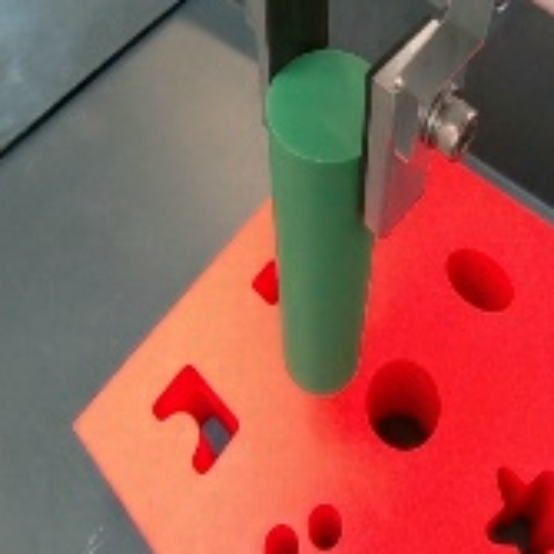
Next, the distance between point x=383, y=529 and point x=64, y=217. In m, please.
Around 0.299 m
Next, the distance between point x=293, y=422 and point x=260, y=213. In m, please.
Around 0.103 m
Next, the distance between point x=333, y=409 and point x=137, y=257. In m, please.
Around 0.188 m
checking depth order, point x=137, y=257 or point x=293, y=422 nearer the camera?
Point x=293, y=422
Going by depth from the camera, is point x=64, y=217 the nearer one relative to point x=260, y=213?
No
